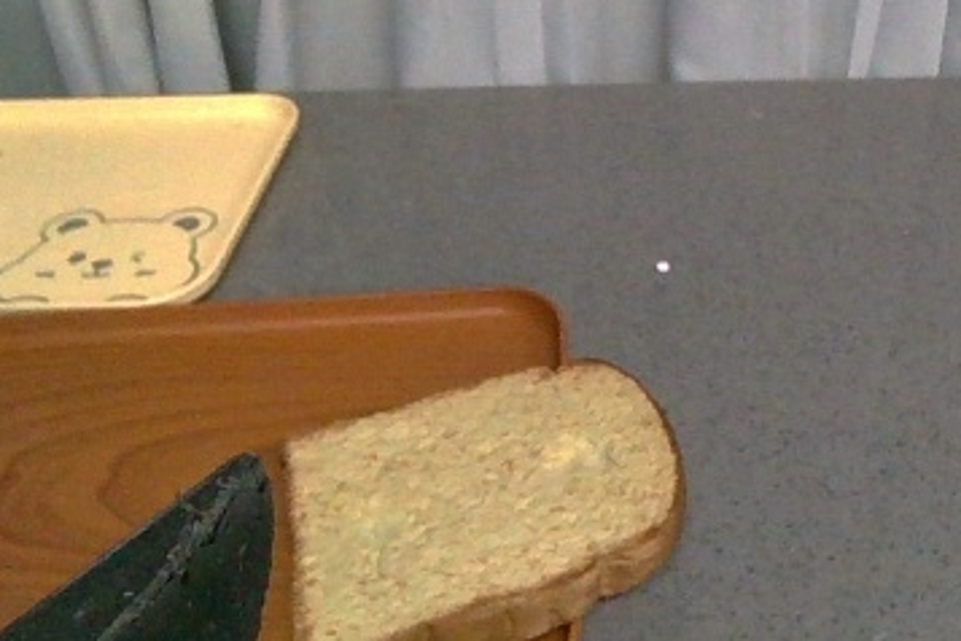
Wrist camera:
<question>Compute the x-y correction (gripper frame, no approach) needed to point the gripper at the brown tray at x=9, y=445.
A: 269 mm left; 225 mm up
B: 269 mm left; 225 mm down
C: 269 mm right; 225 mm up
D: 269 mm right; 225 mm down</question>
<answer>B: 269 mm left; 225 mm down</answer>
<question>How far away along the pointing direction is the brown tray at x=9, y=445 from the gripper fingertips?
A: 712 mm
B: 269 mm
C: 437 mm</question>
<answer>B: 269 mm</answer>
